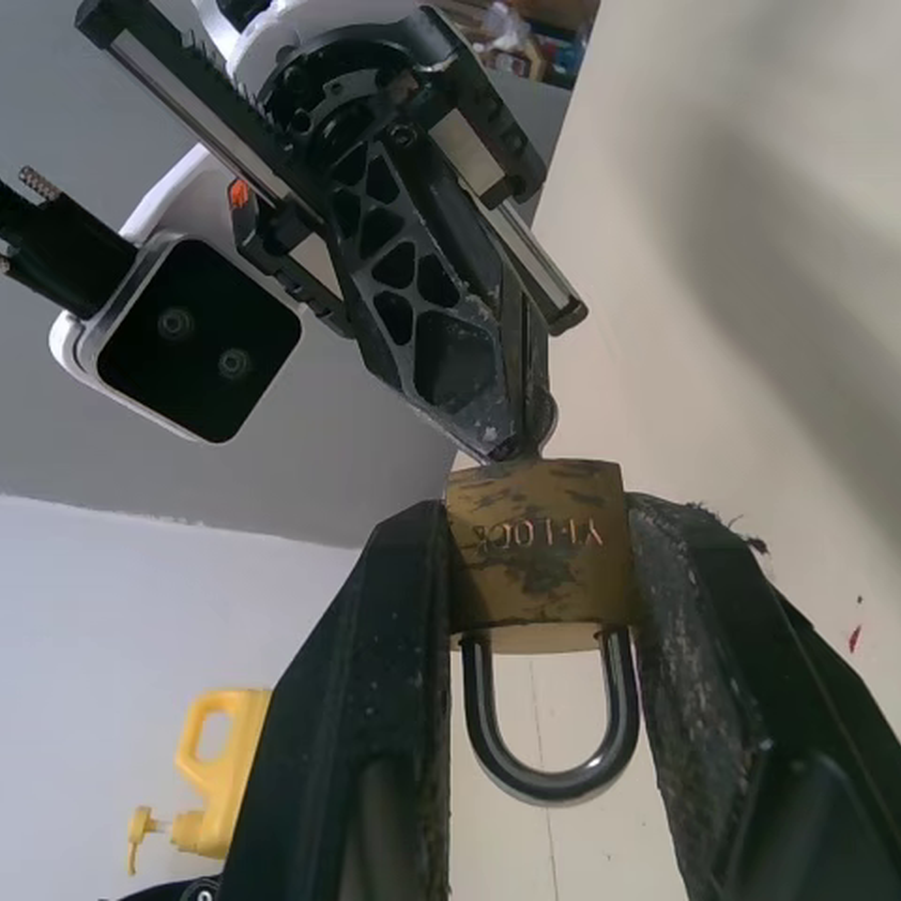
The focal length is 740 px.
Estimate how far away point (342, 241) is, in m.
0.127
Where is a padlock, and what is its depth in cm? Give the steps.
Location: (541, 573)
Endpoints: (539, 460), (550, 803)
Size in pixels = sqrt((550 - 539)^2 + (803 - 460)^2) = 343 px
True size: about 4.2 cm
Depth = focal length * true size / size in pixels = 740 * 4.2 / 343 = 9.1 cm
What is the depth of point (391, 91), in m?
0.138
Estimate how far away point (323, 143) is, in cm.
13.5
